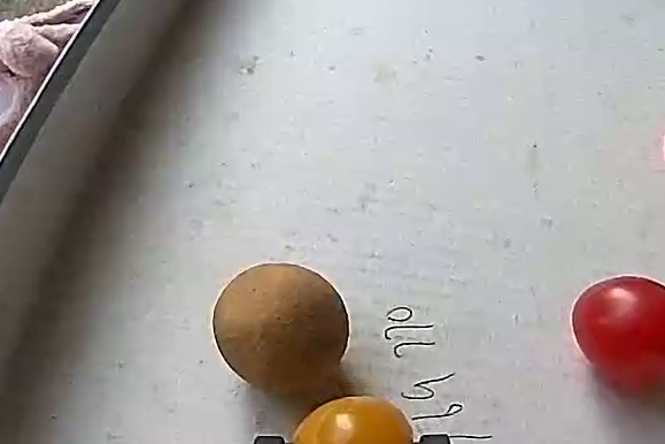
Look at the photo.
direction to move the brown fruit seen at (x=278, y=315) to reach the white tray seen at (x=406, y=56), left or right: right
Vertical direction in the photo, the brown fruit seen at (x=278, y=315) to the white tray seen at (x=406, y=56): up.
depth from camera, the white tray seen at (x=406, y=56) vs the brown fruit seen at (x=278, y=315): farther
